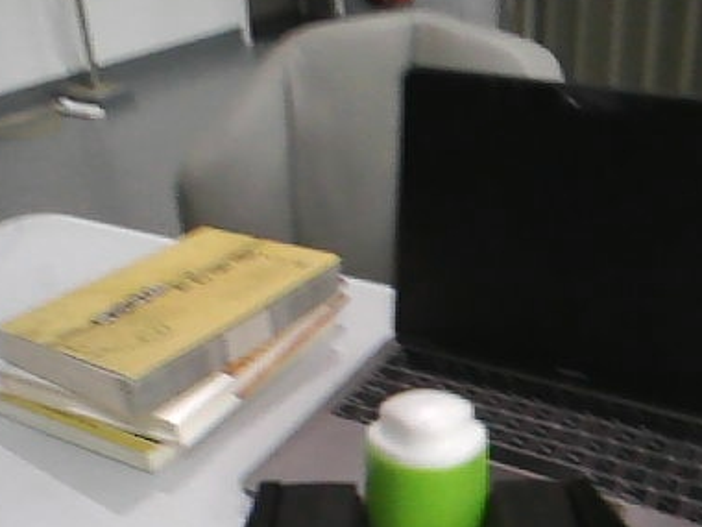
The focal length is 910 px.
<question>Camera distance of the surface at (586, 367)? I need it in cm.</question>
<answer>roughly 63.4 centimeters</answer>
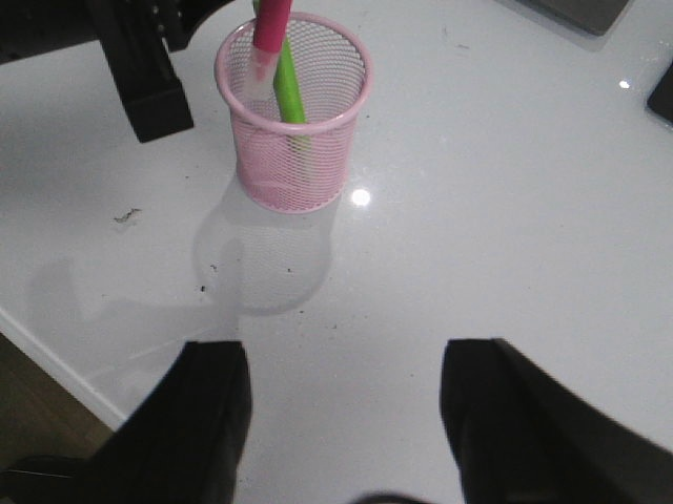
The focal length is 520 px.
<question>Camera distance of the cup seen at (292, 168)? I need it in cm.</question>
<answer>roughly 31.2 centimeters</answer>
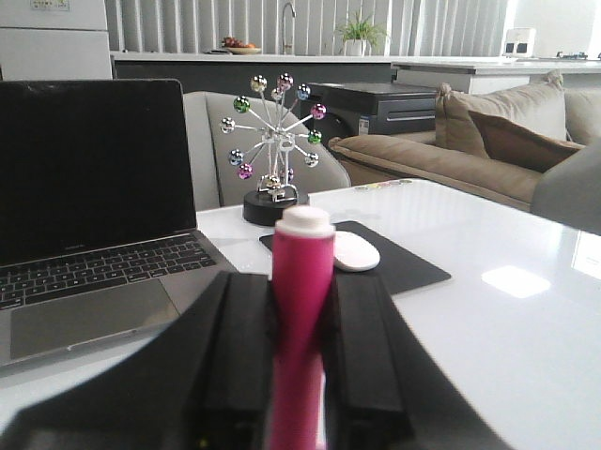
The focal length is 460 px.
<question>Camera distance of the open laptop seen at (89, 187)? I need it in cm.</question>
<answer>roughly 55.6 centimeters</answer>
